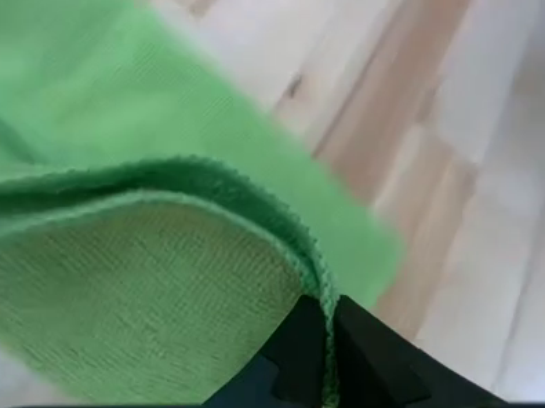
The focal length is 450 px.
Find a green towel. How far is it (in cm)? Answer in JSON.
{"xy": [94, 201], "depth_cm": 15.1}
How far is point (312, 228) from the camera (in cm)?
18.7
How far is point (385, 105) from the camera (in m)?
0.222
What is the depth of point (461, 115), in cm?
23.8
